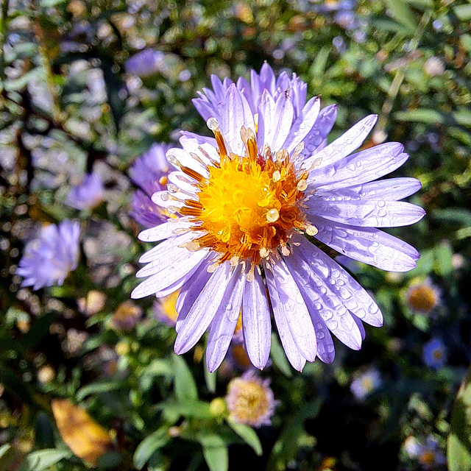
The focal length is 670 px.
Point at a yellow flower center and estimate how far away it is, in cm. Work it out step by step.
Position in the image: (248, 203)
Endpoints: (214, 250), (283, 150)
Span in pixels = √((283 - 214)² + (250 - 150)²) = 121 px
Physical span ≈ 1.7 cm
Depth = focal length · physical span / span in pixels = 670 · 1.7 / 121 = 9.4 cm
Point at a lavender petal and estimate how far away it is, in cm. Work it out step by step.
Position in the image: (366, 213)
Endpoints: (306, 210), (424, 214)
Span in pixels = √((424 - 306)² + (214 - 210)²) = 118 px
Physical span ≈ 1.5 cm
Depth = focal length · physical span / span in pixels = 670 · 1.5 / 118 = 8.5 cm
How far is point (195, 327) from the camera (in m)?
0.09
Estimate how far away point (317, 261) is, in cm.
9.1
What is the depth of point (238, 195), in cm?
9.1
